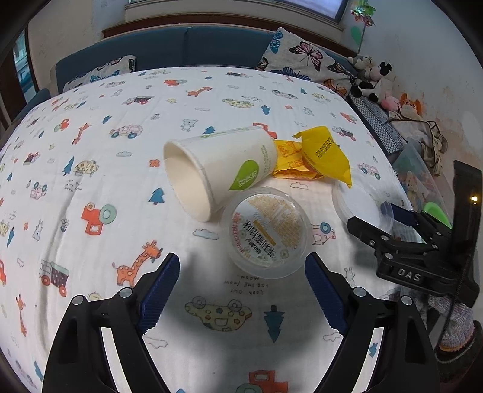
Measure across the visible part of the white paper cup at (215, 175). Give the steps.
Actual span ~ 10.0 cm
Opposite edges: (170, 184), (275, 165)
Apparent span = sqrt((275 - 170)**2 + (184 - 165)**2) = 107 px
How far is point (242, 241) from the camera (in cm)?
12.3
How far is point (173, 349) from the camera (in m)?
0.105
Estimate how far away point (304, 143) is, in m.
0.147
